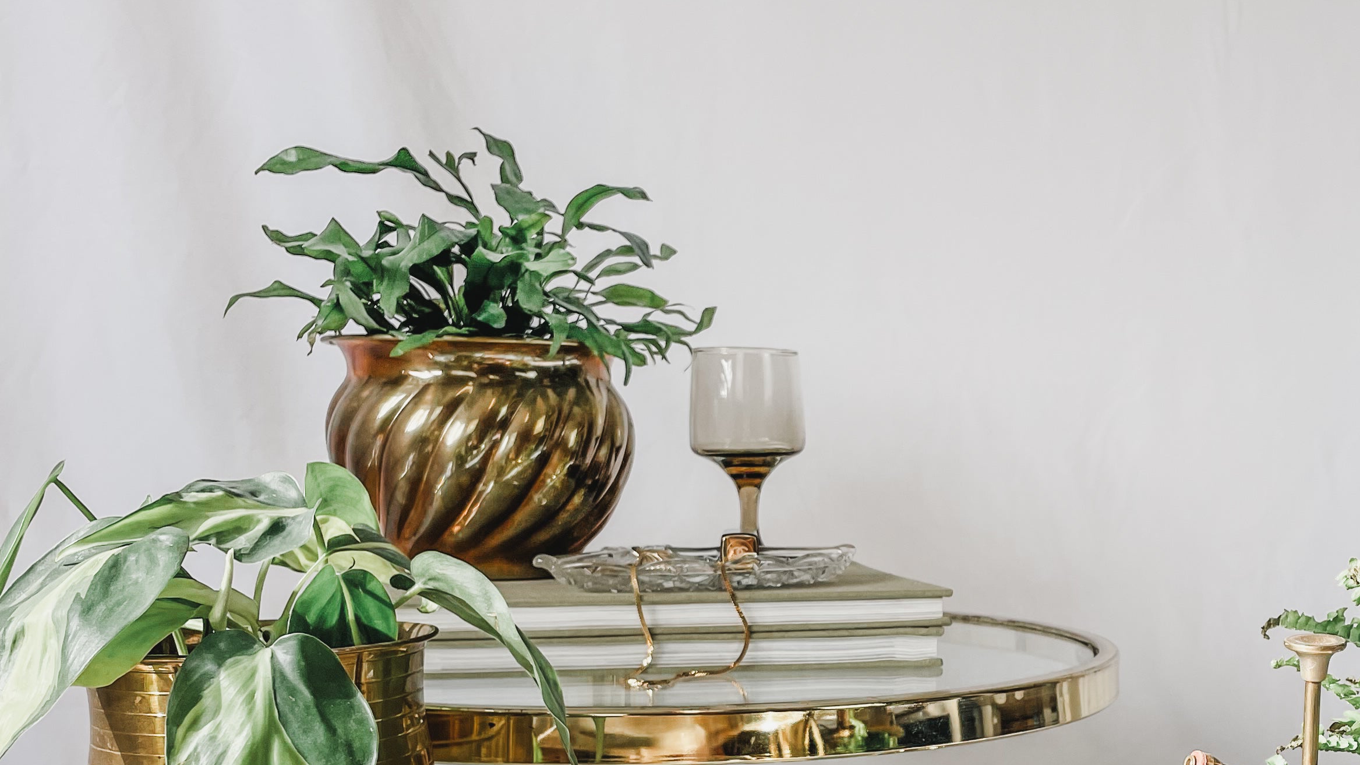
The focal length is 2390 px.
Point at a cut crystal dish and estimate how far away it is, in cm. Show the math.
Position in the image: (696, 568)
Edges: (539, 566), (848, 563)
Size in pixels = √((848 − 539)² + (566 − 563)²) = 309 px
Physical size ≈ 15.6 cm
Distance from the camera = focal length × physical size ÷ size in pixels = 2390 × 15.6 ÷ 309 = 120.7 cm
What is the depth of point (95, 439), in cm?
155.4
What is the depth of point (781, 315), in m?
1.661
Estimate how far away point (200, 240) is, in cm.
153.0
